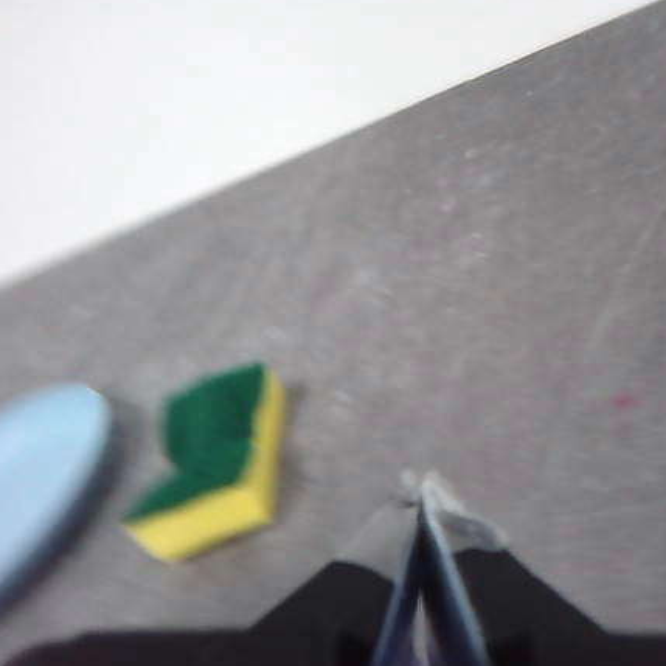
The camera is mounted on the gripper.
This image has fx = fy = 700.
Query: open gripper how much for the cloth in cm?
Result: 6.4
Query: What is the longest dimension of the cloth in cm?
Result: 11.0
